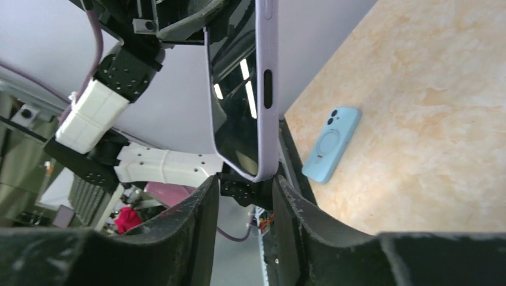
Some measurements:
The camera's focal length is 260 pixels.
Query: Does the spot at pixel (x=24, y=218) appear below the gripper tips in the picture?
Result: Yes.
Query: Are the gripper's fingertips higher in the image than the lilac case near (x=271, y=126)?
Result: No.
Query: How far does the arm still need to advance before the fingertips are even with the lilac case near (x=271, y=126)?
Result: 0.5 in in the pointing direction.
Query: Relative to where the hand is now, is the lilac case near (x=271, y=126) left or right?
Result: Easy: right.
